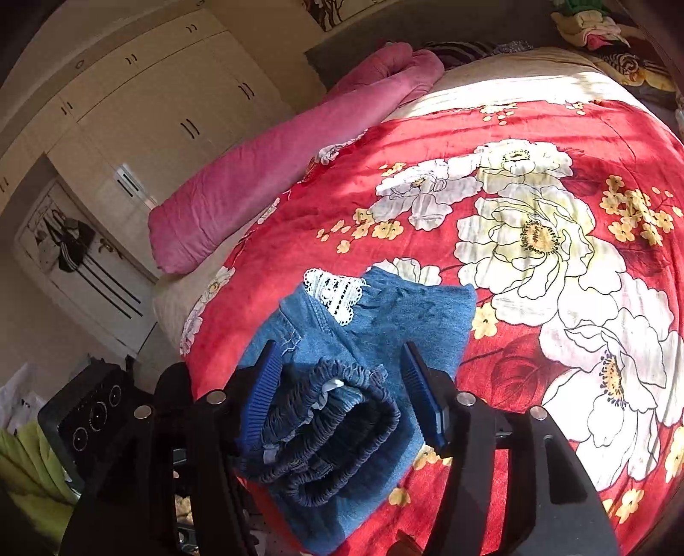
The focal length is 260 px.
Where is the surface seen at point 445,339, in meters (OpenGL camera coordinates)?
(0.069, -0.038, -0.159)

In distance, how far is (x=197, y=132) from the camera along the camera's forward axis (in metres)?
1.910

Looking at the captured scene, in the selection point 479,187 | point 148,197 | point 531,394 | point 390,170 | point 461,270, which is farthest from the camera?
point 148,197

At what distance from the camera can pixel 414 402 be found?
89 mm

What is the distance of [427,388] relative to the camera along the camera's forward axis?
8.2cm

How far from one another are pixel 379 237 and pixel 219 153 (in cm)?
247.0

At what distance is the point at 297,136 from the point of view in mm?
680

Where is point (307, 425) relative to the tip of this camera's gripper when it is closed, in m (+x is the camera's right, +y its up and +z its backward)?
(-0.019, -0.044, -0.002)

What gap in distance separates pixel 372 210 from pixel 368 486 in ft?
1.055

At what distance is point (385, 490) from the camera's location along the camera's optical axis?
12.6cm

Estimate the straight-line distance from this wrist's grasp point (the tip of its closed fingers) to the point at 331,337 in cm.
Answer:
7.3

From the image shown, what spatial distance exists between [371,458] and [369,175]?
432 millimetres

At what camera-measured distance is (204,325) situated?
43.0 centimetres

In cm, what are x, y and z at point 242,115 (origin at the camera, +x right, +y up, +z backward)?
(-99.9, 171.4, -217.5)

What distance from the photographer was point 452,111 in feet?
1.555

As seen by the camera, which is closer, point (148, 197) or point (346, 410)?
point (346, 410)

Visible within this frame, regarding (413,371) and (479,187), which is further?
(479,187)

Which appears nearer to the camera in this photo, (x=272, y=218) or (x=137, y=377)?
(x=272, y=218)

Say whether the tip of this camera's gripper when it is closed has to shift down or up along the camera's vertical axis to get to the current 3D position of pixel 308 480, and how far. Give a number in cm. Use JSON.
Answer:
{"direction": "down", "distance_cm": 8.4}

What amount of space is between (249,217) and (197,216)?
0.538 ft

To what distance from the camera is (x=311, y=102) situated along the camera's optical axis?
2.277 m

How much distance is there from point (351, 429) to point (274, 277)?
0.959ft

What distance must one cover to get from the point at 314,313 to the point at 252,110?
286.3cm

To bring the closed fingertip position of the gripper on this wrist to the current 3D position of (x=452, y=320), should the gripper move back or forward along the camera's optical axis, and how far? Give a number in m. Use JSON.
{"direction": "forward", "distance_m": 0.034}

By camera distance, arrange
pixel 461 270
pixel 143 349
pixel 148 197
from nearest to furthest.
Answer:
pixel 461 270, pixel 148 197, pixel 143 349

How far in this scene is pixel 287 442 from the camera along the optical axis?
0.129 meters

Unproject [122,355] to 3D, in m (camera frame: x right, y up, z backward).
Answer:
(-2.442, -0.822, -2.107)
